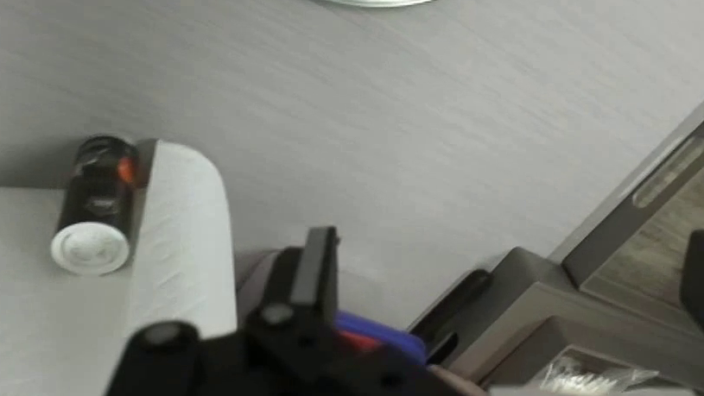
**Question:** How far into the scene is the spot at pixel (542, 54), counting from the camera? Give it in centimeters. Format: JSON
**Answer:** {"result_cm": 45}

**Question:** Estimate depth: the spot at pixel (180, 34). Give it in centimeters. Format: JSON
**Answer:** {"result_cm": 40}

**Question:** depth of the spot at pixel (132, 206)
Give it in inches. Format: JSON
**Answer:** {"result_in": 16}

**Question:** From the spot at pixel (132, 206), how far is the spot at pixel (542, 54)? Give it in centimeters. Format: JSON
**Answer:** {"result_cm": 30}

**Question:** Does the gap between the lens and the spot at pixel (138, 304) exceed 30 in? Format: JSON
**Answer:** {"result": false}

